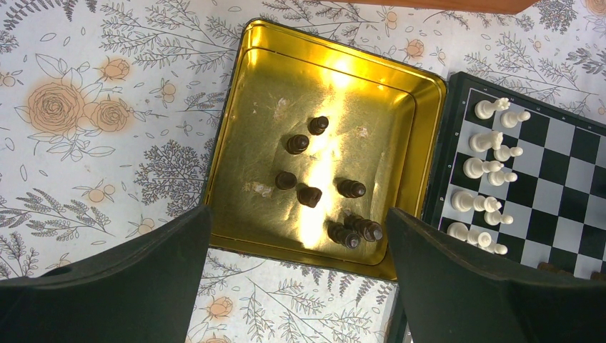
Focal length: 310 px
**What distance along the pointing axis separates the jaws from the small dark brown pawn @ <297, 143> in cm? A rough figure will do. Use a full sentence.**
The forward offset of the small dark brown pawn @ <297, 143> from the gripper's fingertips along the tool axis is 11cm.

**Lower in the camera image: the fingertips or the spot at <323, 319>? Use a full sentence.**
The spot at <323, 319> is lower in the camera image.

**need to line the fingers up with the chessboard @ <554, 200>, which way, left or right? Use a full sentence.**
The chessboard @ <554, 200> is positioned to the gripper's right.

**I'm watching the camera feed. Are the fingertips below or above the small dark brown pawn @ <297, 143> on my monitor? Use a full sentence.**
In the frame, the fingertips are below the small dark brown pawn @ <297, 143>.

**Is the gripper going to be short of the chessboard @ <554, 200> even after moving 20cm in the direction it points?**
No

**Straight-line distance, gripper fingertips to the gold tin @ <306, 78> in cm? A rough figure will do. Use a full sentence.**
The Euclidean distance from the gripper fingertips to the gold tin @ <306, 78> is 17cm.

